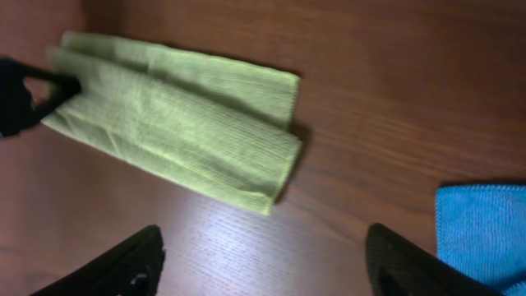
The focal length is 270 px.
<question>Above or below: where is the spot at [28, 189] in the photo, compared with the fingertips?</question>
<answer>above</answer>
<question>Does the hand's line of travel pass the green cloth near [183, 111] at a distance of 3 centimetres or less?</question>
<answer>no</answer>
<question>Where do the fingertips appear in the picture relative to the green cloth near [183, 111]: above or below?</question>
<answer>below</answer>
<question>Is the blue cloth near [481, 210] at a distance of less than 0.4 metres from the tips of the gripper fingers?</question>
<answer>yes</answer>
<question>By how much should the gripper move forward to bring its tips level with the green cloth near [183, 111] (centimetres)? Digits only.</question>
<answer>19.0</answer>
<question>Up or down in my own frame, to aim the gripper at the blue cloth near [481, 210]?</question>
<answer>down</answer>
